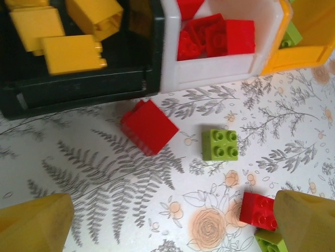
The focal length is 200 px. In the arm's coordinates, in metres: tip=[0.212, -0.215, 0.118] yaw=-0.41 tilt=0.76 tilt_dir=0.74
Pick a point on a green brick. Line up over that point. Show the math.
Green brick: pixel (219, 144)
Where the gripper would land: (132, 188)
Gap right in the picture ≈ 0.084 m
Gap up in the picture ≈ 0.041 m
Picture right, in the arm's axes = (cos(yaw), sin(yaw)) = (cos(-0.41), sin(-0.41)) = (0.917, -0.399)
Picture up, in the arm's axes = (-sin(yaw), cos(yaw)) = (0.399, 0.917)
Move = gap right × picture right + gap up × picture up = 0.084 × (0.917, -0.399) + 0.041 × (0.399, 0.917) = (0.093, 0.004) m
Target = tip + move = (0.212, -0.215) + (0.093, 0.004) = (0.305, -0.211) m
Length of the move = √(0.093² + 0.004²) = 0.093 m
Lined up already (within 0.02 m)? 0.093 ≥ 0.02, so no
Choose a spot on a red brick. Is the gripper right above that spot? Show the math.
Red brick: pixel (149, 127)
Where the gripper would land: (132, 188)
Gap right in the picture ≈ 0.007 m
Gap up in the picture ≈ 0.051 m
Picture right, in the arm's axes = (cos(yaw), sin(yaw)) = (cos(-0.41), sin(-0.41)) = (0.917, -0.399)
Picture up, in the arm's axes = (-sin(yaw), cos(yaw)) = (0.399, 0.917)
Move = gap right × picture right + gap up × picture up = 0.007 × (0.917, -0.399) + 0.051 × (0.399, 0.917) = (0.027, 0.044) m
Target = tip + move = (0.212, -0.215) + (0.027, 0.044) = (0.239, -0.171) m
Length of the move = √(0.027² + 0.044²) = 0.052 m
Lined up (within 0.02 m)? 0.052 ≥ 0.02, so no
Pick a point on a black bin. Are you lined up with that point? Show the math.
Black bin: pixel (78, 92)
Where the gripper would land: (132, 188)
Gap right in the picture ≈ -0.049 m
Gap up in the picture ≈ 0.073 m
Picture right, in the arm's axes = (cos(yaw), sin(yaw)) = (cos(-0.41), sin(-0.41)) = (0.917, -0.399)
Picture up, in the arm's axes = (-sin(yaw), cos(yaw)) = (0.399, 0.917)
Move = gap right × picture right + gap up × picture up = -0.049 × (0.917, -0.399) + 0.073 × (0.399, 0.917) = (-0.016, 0.086) m
Target = tip + move = (0.212, -0.215) + (-0.016, 0.086) = (0.196, -0.129) m
Length of the move = √((-0.016)² + 0.086²) = 0.087 m
Lined up (within 0.02 m)? 0.087 ≥ 0.02, so no
